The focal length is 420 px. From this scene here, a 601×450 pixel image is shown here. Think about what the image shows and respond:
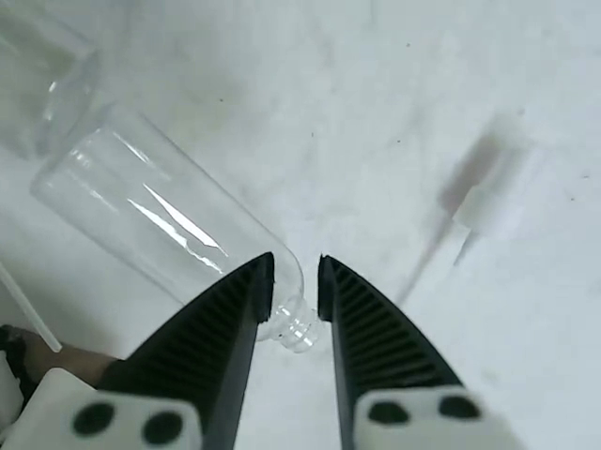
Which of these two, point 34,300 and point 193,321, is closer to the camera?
point 193,321

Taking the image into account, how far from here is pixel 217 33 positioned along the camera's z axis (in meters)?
0.161

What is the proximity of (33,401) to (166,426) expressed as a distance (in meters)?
0.159

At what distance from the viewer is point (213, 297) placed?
0.373ft

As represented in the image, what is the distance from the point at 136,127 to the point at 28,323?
0.105m

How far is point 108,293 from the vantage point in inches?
7.37

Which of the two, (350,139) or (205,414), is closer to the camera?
(205,414)

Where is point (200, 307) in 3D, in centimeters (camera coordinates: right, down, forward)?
(-2.9, 2.1, 10.9)

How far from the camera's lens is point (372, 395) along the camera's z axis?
8.0 centimetres

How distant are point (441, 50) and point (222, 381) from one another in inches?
6.02

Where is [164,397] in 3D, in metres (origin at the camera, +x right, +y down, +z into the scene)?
(-0.028, 0.033, 0.081)

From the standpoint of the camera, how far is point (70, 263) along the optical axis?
18.1cm

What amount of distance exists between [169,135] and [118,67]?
0.030 meters

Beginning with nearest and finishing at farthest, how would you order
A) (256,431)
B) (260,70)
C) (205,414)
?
(205,414) → (260,70) → (256,431)

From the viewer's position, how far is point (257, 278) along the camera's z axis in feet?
0.410

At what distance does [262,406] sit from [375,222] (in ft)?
0.380

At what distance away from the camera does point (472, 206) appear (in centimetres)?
19.5

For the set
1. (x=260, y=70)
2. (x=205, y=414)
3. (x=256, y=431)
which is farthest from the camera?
(x=256, y=431)

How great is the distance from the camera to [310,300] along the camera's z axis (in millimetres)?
198

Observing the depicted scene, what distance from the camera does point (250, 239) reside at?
185 mm

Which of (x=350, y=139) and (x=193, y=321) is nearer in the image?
(x=193, y=321)

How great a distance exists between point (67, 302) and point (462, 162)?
185mm

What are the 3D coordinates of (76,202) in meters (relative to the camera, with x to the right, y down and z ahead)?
(-0.095, -0.009, 0.172)
